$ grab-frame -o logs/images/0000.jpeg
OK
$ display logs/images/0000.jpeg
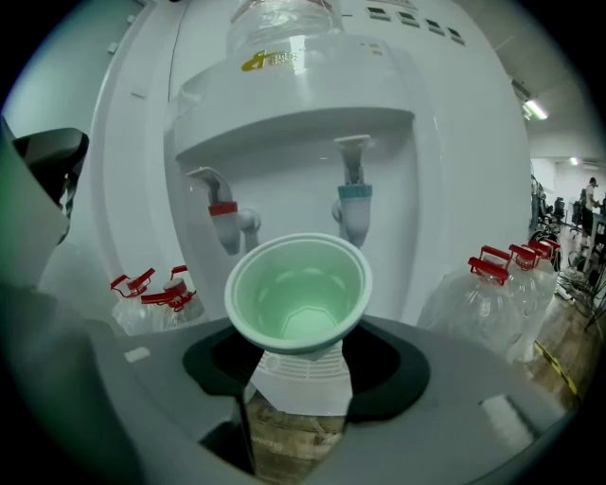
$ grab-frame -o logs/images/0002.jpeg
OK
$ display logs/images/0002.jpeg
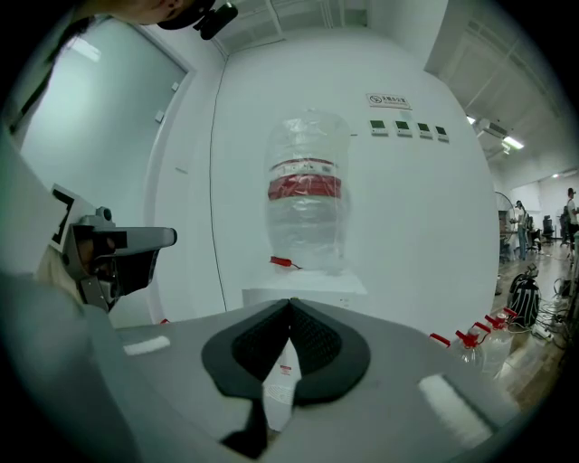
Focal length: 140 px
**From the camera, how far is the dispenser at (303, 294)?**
Its depth is about 28.2cm.

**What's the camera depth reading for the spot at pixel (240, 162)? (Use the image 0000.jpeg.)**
Roughly 13.6cm.

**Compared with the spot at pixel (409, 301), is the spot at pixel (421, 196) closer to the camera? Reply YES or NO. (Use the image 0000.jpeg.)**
YES

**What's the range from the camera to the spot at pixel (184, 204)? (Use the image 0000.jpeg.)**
It's roughly 13.7cm from the lens.

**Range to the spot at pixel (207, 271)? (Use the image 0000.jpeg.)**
About 16.6cm from the camera.

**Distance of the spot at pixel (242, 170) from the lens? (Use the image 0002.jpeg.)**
I'd estimate 66.3cm.

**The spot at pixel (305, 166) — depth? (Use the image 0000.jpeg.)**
Close to 13.3cm.

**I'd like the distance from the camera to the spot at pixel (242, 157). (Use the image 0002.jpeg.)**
I'd estimate 66.7cm.

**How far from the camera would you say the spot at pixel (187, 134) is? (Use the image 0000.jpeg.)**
The depth is 10.5cm.

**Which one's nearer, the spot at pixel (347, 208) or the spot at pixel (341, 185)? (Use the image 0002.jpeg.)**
That's the spot at pixel (341, 185).

